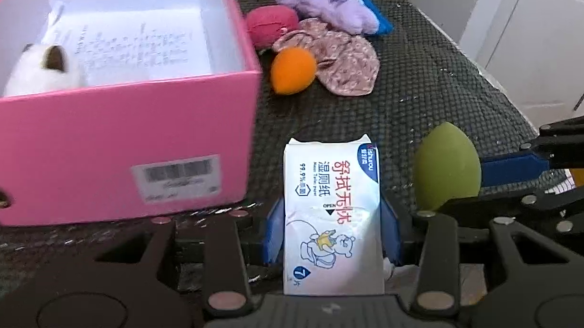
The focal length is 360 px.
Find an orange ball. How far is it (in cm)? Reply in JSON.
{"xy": [294, 66], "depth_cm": 31.0}
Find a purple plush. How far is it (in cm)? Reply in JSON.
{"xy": [336, 6], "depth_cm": 37.1}
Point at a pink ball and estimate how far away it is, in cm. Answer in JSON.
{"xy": [267, 24], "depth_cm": 34.7}
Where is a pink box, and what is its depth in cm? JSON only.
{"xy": [158, 131], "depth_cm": 15.9}
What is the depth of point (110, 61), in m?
0.300
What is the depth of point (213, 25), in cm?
29.8
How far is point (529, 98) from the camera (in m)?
1.196
